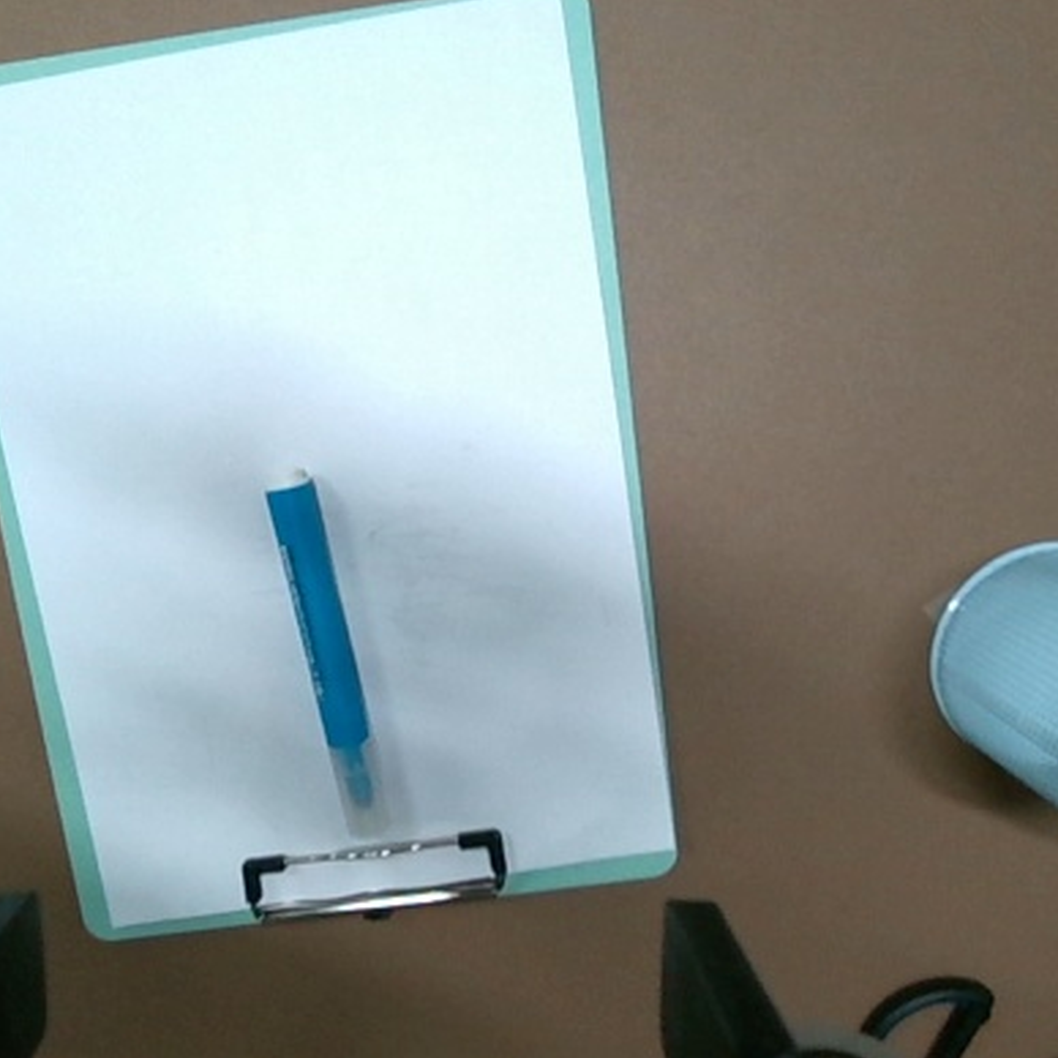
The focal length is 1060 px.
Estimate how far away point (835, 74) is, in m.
0.340
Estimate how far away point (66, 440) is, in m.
0.364
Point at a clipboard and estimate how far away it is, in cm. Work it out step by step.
Location: (301, 244)
Edges: (248, 28), (359, 913)
Size in pixels = √((359 - 248)² + (913 - 28)²) = 892 px
Real size ≈ 30.7 cm
Distance = focal length × real size / size in pixels = 1060 × 30.7 / 892 = 36.5 cm
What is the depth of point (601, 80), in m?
0.341
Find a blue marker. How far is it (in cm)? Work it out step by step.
Location: (295, 511)
Edges: (288, 481), (364, 807)
Size in pixels = √((364 - 288)² + (807 - 481)²) = 335 px
Real size ≈ 12.0 cm
Distance = focal length × real size / size in pixels = 1060 × 12.0 / 335 = 38.0 cm
